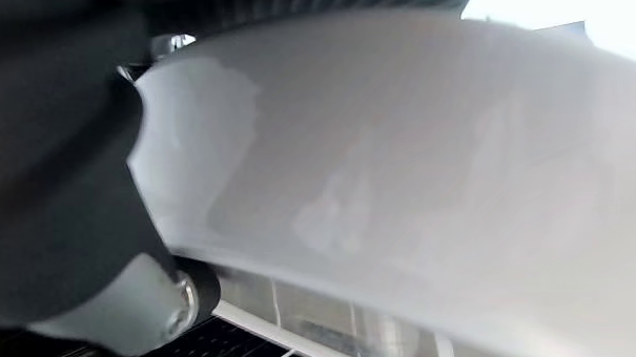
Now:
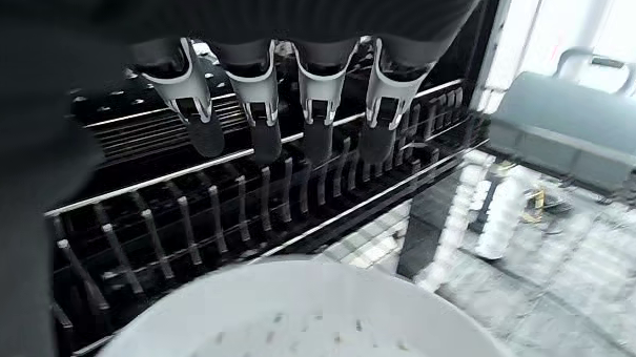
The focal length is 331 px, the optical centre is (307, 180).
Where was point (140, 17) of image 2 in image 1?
on the gripper
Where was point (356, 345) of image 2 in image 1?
out of view
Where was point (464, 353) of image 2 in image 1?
out of view
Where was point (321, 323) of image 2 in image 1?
out of view
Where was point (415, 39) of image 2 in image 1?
on the gripper
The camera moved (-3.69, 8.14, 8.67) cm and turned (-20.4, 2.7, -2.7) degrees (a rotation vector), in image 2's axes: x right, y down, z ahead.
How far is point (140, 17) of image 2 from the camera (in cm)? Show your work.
Match in image 1: it moves with the camera, so can't triangulate
Depth by eye: about 6.0 cm
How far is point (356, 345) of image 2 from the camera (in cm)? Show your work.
Match in image 1: out of view, so can't triangulate
Depth by eye: about 13.5 cm
